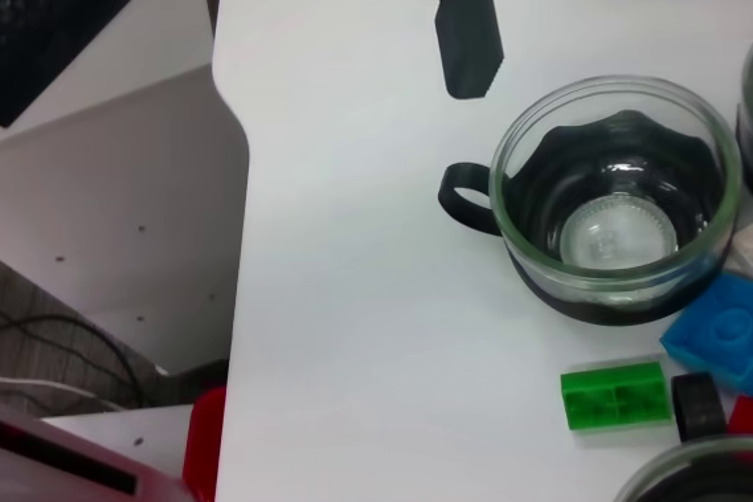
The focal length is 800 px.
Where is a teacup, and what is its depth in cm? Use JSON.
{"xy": [613, 199], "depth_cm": 30.0}
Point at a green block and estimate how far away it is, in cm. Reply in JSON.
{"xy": [613, 394], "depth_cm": 25.5}
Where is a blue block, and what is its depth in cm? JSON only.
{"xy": [735, 331], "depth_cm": 25.6}
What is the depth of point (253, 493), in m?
0.28
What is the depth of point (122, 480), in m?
0.67
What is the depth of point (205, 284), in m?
1.00
